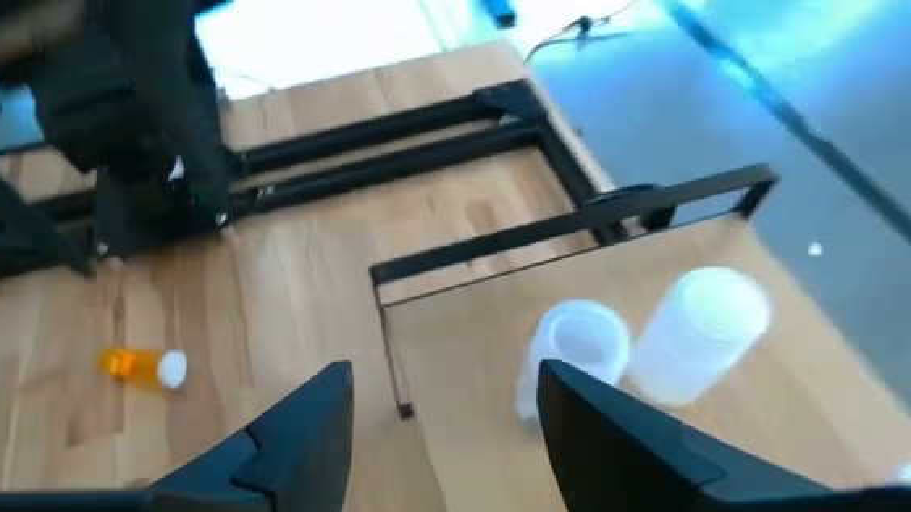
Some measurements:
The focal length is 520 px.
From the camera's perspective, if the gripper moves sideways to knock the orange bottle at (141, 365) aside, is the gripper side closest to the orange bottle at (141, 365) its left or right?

left

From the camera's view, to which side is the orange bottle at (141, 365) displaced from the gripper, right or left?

left

